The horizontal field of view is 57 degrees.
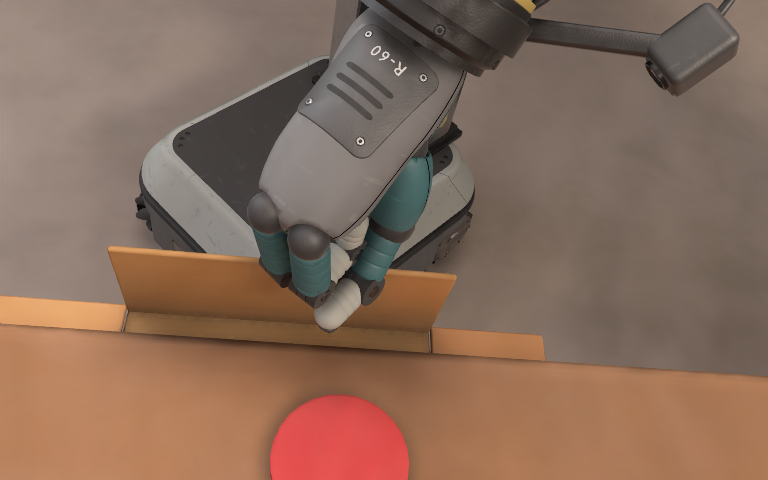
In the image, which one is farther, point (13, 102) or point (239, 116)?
point (13, 102)

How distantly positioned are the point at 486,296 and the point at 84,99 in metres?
0.919

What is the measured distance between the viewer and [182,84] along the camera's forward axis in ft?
5.097

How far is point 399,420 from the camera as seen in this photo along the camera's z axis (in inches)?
12.87

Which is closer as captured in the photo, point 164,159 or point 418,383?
point 418,383

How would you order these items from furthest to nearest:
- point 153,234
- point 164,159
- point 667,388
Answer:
point 153,234
point 164,159
point 667,388

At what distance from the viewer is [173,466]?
0.299m

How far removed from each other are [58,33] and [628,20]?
1.459 meters

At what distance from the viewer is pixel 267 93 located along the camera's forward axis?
1226 millimetres

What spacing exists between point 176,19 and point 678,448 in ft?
5.253

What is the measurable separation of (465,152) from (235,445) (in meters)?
1.311

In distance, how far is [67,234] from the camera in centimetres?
128.4

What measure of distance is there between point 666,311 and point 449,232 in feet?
1.594

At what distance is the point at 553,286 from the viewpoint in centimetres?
138.6

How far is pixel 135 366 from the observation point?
32.3cm

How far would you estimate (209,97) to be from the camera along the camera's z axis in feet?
5.062

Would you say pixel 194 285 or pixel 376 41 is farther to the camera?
pixel 194 285

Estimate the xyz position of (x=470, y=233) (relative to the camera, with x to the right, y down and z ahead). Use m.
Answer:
(0.174, -0.013, 1.432)

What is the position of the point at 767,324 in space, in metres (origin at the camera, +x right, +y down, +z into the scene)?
(0.760, 0.167, 1.413)

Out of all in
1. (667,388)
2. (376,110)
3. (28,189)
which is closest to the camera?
(376,110)

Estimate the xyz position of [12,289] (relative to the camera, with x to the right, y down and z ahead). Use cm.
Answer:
(-62.7, 8.4, 120.4)

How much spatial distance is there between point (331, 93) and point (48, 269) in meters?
1.151

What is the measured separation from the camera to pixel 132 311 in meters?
0.346
